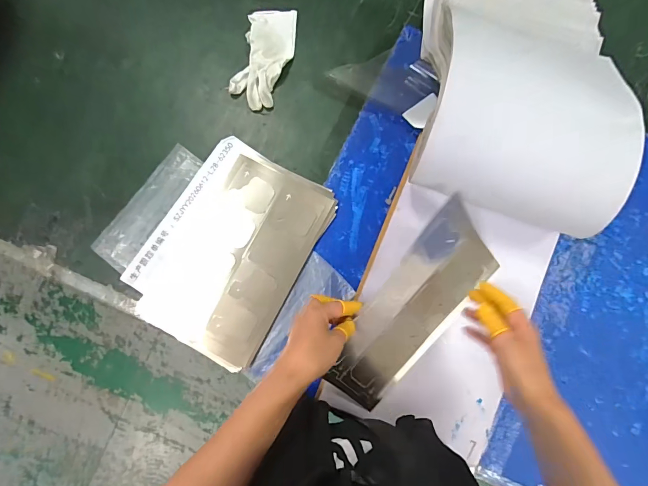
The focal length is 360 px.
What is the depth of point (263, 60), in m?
0.603
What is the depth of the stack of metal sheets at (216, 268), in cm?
59.0
